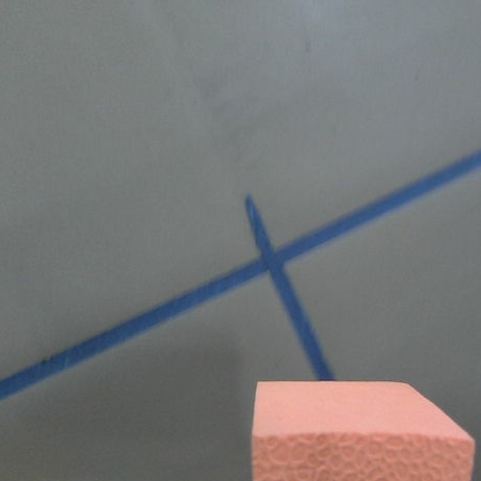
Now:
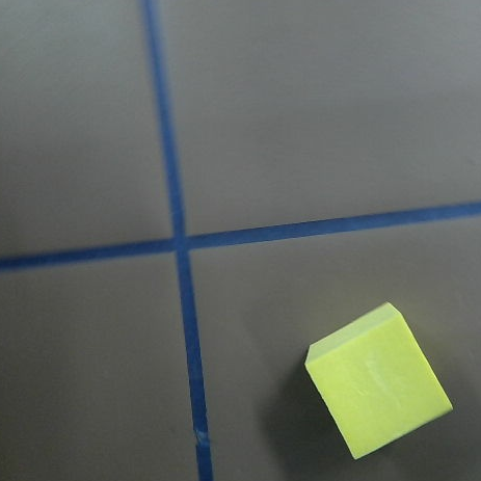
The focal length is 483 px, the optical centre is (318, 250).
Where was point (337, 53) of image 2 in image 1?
out of view
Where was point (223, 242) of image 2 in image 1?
out of view
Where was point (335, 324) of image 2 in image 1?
out of view
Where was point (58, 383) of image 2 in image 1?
out of view
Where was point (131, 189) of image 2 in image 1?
out of view
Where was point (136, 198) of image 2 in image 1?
out of view
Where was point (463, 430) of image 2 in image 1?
out of view
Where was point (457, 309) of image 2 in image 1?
out of view
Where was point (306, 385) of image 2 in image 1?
out of view
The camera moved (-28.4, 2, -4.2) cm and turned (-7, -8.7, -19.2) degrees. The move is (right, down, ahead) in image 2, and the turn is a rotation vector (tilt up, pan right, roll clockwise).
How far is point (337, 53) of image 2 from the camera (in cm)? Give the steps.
Match in image 1: out of view, so can't triangulate
Depth ≈ 33.6 cm
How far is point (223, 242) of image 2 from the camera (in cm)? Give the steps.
Match in image 1: out of view, so can't triangulate
Depth ≈ 33.5 cm
